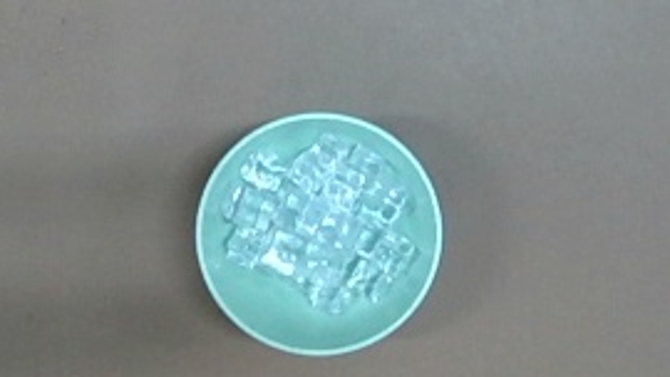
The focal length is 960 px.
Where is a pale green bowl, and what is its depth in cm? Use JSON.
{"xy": [321, 236], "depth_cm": 55.2}
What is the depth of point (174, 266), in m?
0.582
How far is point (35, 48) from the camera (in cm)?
56.7
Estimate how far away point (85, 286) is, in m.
0.583
